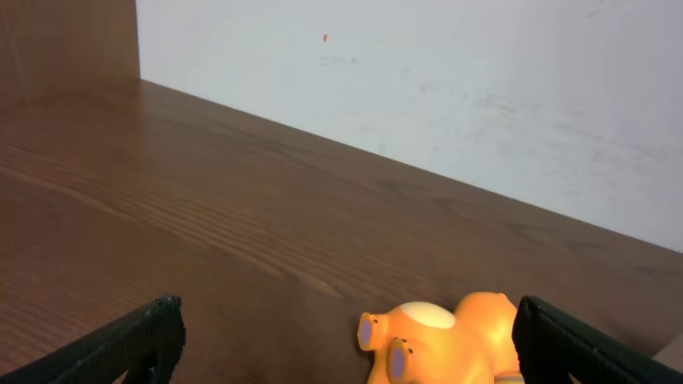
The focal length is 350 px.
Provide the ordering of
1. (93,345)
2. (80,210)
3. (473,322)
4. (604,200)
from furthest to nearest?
(604,200) → (80,210) → (473,322) → (93,345)

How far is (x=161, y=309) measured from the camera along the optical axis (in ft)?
0.279

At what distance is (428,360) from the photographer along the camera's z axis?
20.9 centimetres

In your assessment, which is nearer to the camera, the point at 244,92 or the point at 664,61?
the point at 664,61

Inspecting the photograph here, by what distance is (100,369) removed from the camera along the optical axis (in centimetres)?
6.5

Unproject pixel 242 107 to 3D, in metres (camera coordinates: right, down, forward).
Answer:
(-0.191, -0.162, 0.654)

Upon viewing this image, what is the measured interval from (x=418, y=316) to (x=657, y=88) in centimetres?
50.2

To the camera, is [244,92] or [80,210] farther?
[244,92]

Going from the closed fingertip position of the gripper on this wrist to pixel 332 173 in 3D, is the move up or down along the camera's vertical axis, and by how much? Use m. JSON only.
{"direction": "up", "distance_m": 0.063}

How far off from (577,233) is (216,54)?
0.680 m

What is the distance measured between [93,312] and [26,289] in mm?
55

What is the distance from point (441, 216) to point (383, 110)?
20.8 cm

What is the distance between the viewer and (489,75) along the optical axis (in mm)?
518

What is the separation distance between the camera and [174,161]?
18.11 inches

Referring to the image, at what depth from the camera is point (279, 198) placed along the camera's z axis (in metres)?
0.440

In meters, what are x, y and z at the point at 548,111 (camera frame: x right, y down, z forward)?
(0.308, -0.123, 0.519)

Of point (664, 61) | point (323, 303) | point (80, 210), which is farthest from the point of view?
point (664, 61)

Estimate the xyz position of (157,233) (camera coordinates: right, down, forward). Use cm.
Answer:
(-18.4, 4.0, 34.0)

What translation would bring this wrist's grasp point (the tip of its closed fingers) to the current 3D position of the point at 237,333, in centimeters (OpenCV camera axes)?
(-8.2, 7.5, 17.2)

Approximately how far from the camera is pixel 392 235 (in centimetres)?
42.5

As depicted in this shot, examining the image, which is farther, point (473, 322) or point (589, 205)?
point (589, 205)

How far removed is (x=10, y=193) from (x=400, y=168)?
1.651ft

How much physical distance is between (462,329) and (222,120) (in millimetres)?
525

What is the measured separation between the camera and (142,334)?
0.077 metres

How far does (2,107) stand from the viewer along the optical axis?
482 millimetres

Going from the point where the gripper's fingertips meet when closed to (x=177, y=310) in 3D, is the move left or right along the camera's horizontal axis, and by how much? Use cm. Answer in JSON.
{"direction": "left", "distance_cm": 4.4}

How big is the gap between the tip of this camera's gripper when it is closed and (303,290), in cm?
23.4
